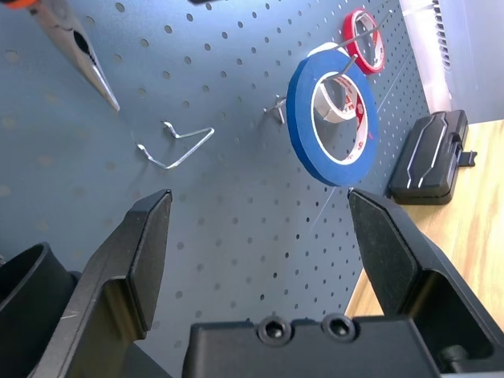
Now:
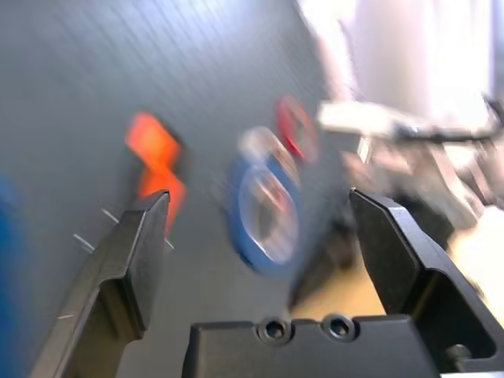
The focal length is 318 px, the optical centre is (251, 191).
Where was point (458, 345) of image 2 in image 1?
on the gripper
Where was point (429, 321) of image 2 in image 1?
on the gripper
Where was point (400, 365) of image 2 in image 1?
on the gripper
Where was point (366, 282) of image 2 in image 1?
[452, 204]
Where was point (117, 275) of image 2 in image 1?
on the gripper
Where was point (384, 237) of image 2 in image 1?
on the gripper
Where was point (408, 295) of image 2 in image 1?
on the gripper
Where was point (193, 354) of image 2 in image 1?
on the gripper
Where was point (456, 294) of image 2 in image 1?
on the gripper
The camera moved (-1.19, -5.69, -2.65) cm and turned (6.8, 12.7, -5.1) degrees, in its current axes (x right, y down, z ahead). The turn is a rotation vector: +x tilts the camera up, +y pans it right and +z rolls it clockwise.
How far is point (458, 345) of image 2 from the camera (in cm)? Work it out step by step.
Same point in image 1: it moves with the camera, so can't triangulate
Depth by eye ≈ 7.1 cm
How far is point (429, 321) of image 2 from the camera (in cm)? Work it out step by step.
Same point in image 1: it moves with the camera, so can't triangulate
Depth by eye ≈ 8.5 cm
